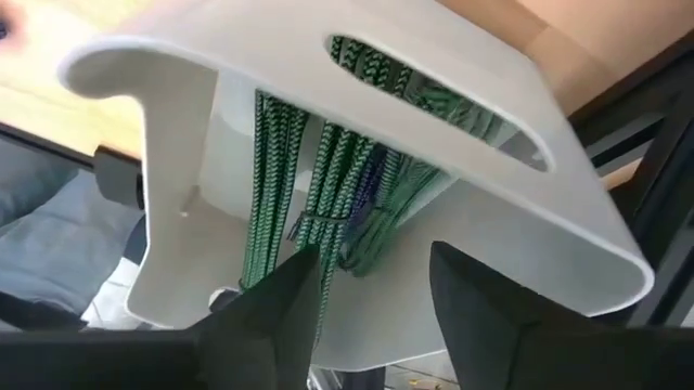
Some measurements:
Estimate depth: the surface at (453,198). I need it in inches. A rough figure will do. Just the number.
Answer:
7
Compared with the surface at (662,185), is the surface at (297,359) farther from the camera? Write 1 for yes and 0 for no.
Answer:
0
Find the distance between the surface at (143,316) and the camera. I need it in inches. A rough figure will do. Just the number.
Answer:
7
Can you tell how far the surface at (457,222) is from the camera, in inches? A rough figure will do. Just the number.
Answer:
6
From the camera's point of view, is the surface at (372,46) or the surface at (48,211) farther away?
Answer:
surface at (48,211)
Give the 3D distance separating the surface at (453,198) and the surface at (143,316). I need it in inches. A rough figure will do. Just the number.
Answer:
7
